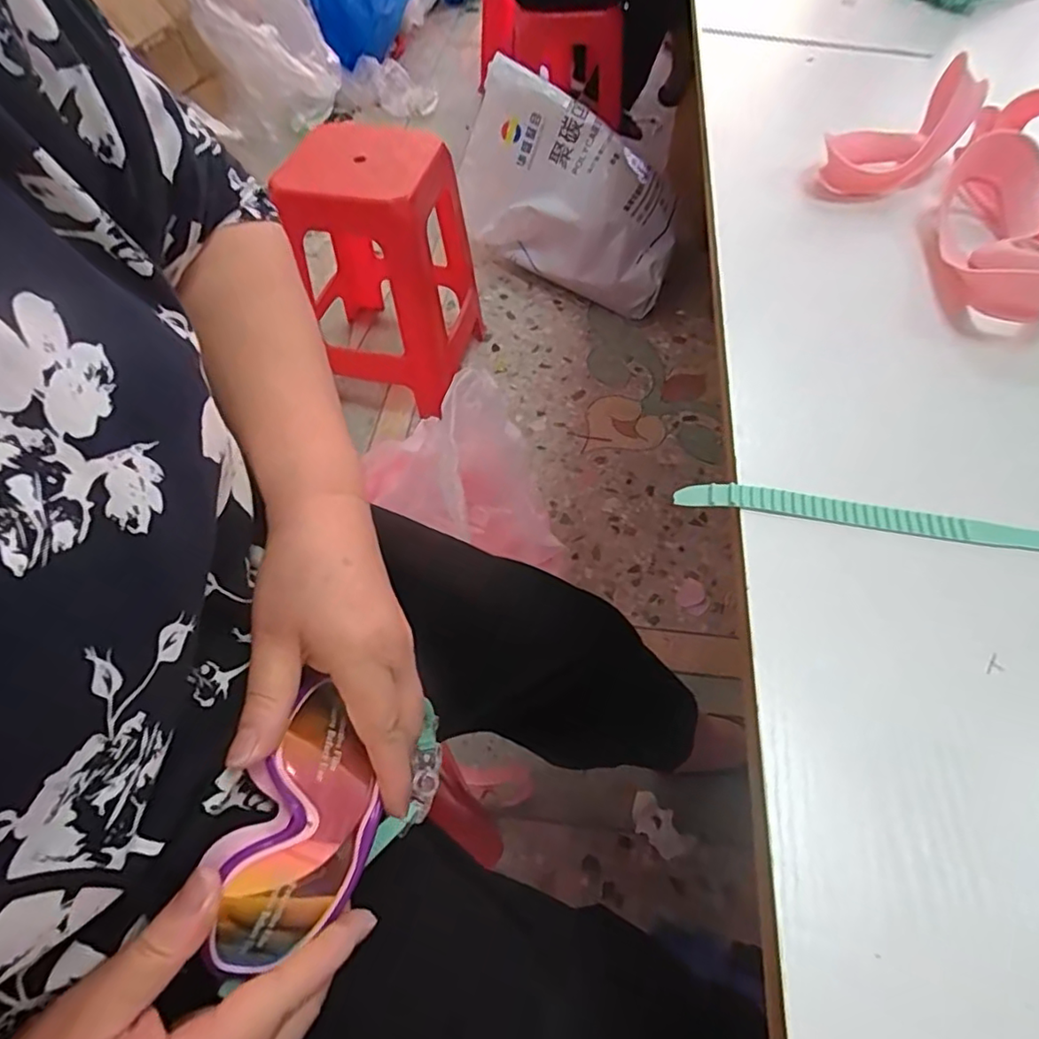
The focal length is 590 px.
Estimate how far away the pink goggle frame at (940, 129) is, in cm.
43.0
